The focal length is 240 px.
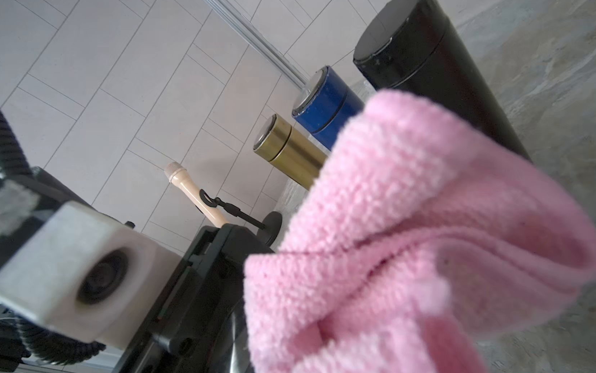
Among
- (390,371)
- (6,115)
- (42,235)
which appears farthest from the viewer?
(6,115)

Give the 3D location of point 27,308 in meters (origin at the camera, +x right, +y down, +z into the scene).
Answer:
(-0.074, 0.031, 0.063)

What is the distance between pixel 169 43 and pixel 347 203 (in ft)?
2.791

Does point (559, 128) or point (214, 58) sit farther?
point (214, 58)

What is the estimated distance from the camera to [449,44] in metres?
0.187

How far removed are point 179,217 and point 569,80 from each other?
2.696ft

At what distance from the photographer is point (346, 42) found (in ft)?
2.157

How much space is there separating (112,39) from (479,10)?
840mm

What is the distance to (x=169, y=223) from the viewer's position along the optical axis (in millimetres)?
712

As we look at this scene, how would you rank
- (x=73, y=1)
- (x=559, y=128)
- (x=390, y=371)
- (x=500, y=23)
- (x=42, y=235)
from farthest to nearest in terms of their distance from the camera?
(x=73, y=1)
(x=500, y=23)
(x=559, y=128)
(x=42, y=235)
(x=390, y=371)

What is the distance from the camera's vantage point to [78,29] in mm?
622

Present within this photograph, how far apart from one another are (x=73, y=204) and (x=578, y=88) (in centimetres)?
44.4

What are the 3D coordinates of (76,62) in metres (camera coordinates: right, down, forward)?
(-0.553, -0.288, 0.619)

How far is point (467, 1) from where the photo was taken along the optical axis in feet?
1.543

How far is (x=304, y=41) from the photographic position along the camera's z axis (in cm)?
72.6

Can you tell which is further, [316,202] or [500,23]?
[500,23]

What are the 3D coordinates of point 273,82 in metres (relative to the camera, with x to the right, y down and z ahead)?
(-0.086, -0.332, 0.860)

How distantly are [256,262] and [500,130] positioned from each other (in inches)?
10.39

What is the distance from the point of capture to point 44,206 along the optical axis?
0.252 feet

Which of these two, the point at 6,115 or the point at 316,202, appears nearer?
the point at 316,202

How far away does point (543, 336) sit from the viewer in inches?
7.81

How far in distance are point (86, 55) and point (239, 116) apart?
1.310 feet

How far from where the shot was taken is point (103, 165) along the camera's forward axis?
0.638 m
